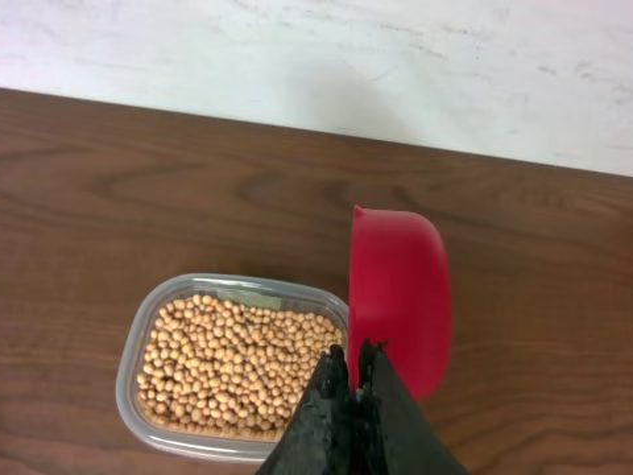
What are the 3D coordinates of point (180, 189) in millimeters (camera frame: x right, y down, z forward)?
(-134, -48, 431)

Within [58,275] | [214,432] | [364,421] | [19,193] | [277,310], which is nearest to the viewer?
[364,421]

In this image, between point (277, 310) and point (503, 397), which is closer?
point (277, 310)

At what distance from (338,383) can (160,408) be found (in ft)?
0.790

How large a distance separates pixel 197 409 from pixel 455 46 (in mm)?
383

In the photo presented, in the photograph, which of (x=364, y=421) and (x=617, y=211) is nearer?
(x=364, y=421)

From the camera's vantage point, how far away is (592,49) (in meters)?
0.401

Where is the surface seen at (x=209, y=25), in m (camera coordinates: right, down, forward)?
(-0.096, -0.190, 0.388)

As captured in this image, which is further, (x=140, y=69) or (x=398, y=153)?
(x=398, y=153)

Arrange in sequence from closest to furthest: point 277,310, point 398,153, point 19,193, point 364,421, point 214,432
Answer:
point 364,421 < point 214,432 < point 277,310 < point 19,193 < point 398,153

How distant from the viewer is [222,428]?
0.289 metres

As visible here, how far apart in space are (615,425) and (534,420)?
82mm

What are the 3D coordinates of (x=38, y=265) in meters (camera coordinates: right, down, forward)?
(-0.236, 0.024, 0.377)

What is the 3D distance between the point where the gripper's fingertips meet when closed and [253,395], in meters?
0.225

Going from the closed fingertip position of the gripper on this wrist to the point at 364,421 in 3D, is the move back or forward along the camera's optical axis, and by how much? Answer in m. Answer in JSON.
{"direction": "back", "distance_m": 0.024}

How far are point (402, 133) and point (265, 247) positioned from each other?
0.218m

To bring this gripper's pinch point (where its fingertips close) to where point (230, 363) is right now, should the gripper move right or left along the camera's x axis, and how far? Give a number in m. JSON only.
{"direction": "left", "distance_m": 0.066}

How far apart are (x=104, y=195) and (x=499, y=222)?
409 millimetres

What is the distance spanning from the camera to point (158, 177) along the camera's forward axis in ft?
1.425

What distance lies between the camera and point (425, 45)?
401 mm

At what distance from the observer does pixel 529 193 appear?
49.6cm

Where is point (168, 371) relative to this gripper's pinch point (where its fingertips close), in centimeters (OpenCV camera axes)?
(-10.6, 5.7, 20.2)

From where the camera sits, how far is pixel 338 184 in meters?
0.463

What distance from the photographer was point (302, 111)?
47.3 centimetres

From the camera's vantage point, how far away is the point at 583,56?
1.338 ft

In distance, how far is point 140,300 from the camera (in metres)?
0.375

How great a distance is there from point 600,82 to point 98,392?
1.824 ft
